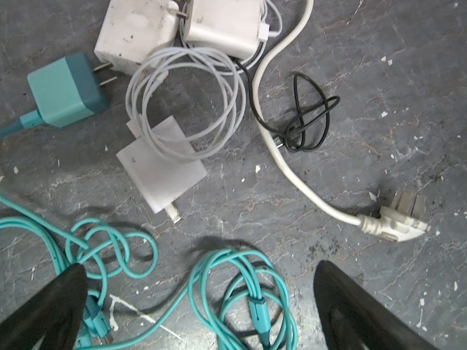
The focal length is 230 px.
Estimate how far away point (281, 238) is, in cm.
20.5
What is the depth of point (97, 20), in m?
0.215
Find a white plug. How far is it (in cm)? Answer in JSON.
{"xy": [400, 225], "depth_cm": 19.1}
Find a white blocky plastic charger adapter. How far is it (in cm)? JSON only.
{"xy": [140, 23], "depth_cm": 18.7}
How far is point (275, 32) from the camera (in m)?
0.224
